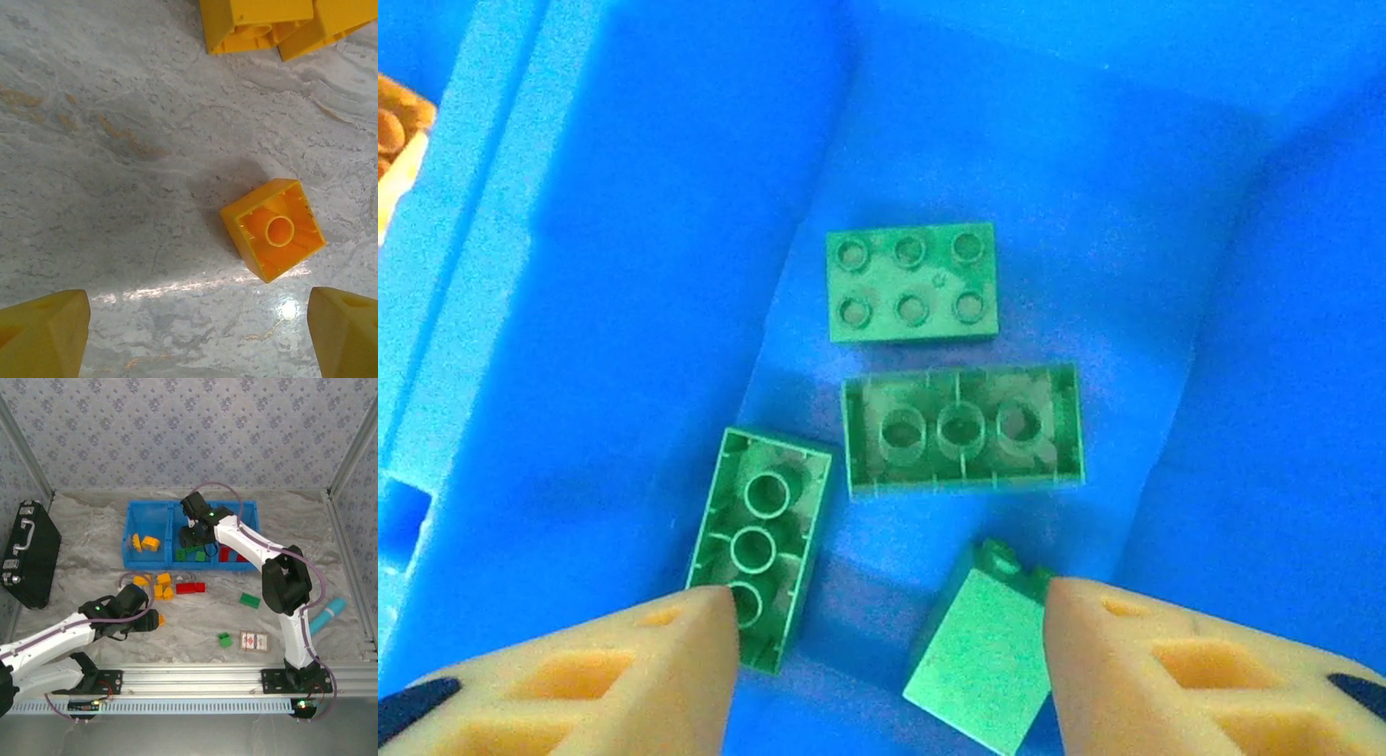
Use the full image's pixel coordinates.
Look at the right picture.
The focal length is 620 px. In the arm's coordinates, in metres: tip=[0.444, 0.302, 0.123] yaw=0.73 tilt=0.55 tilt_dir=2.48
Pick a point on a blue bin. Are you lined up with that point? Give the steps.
Blue bin: at (615, 236)
Spot straight below the gripper: (922, 524)
Error right in the picture: about -0.047 m
Error up in the picture: about 0.062 m
Picture right, in the arm's axes = (cos(yaw), sin(yaw)) = (cos(0.73), sin(0.73)) = (0.745, 0.667)
Picture up, in the arm's axes = (-sin(yaw), cos(yaw)) = (-0.667, 0.745)
Move = error right * picture right + error up * picture up = -0.047 * (0.745, 0.667) + 0.062 * (-0.667, 0.745) = (-0.076, 0.015) m
Target = tip + move = (0.444, 0.302) + (-0.076, 0.015) = (0.368, 0.317) m
Length of the move = sqrt((-0.076)^2 + 0.015^2) = 0.077 m
Lined up (within 0.02 m)? 0.077 >= 0.02, so no
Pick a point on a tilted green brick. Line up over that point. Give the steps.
Tilted green brick: at (981, 656)
Spot straight below the gripper: (922, 524)
Error right in the picture: about 0.016 m
Error up in the picture: about -0.029 m
Picture right, in the arm's axes = (cos(yaw), sin(yaw)) = (cos(0.73), sin(0.73)) = (0.745, 0.667)
Picture up, in the arm's axes = (-sin(yaw), cos(yaw)) = (-0.667, 0.745)
Move = error right * picture right + error up * picture up = 0.016 * (0.745, 0.667) + (-0.029) * (-0.667, 0.745) = (0.031, -0.011) m
Target = tip + move = (0.444, 0.302) + (0.031, -0.011) = (0.475, 0.291) m
Length of the move = sqrt(0.031^2 + (-0.011)^2) = 0.033 m
Lined up to begin with (within 0.02 m)? 0.033 >= 0.02, so no
